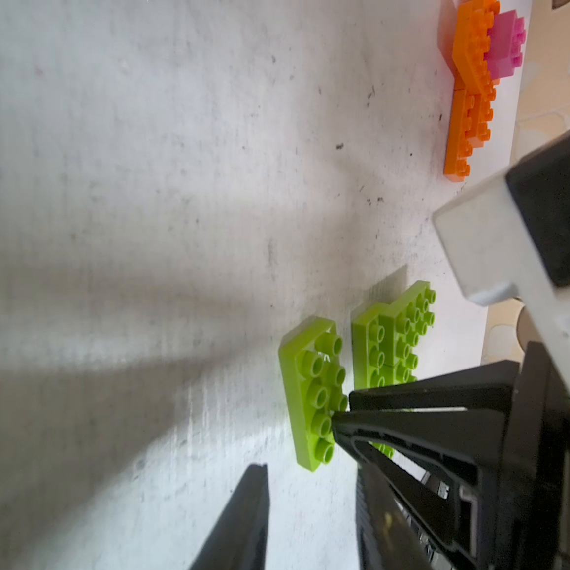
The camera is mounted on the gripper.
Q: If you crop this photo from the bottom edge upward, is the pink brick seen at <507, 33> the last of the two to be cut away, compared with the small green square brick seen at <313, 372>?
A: yes
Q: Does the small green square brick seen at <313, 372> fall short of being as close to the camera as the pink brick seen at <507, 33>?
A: no
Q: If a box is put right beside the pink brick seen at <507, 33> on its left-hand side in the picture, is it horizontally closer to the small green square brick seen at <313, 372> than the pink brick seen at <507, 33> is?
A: yes
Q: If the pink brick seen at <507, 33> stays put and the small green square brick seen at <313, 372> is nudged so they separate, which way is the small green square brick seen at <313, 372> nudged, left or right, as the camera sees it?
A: left
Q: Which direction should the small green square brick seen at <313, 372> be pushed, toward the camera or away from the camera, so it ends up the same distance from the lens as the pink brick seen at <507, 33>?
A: away from the camera
